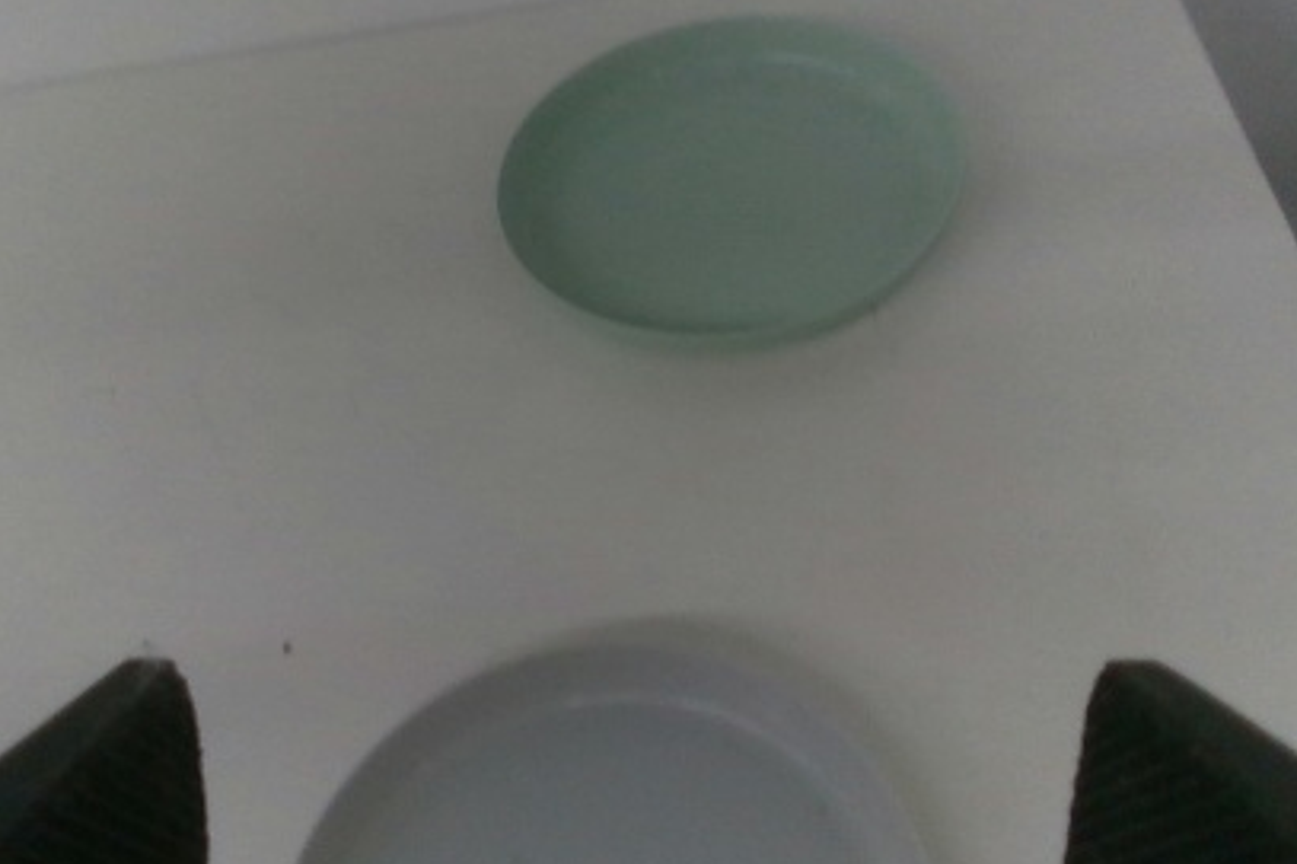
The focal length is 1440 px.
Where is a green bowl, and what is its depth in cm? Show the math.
Location: (734, 173)
Edges: (501, 180), (963, 180)
Size in the image = 963 - 501 = 462 px
True size ≈ 18.5 cm
Distance from the camera = focal length * true size / size in the image = 1440 * 18.5 / 462 = 57.7 cm
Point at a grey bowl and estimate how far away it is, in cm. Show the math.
Location: (610, 808)
Edges: (339, 792), (900, 792)
Size in the image = 900 - 339 = 561 px
True size ≈ 16.1 cm
Distance from the camera = focal length * true size / size in the image = 1440 * 16.1 / 561 = 41.3 cm
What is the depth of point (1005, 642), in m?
0.44
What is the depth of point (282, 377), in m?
0.56
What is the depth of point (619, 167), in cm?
60.9
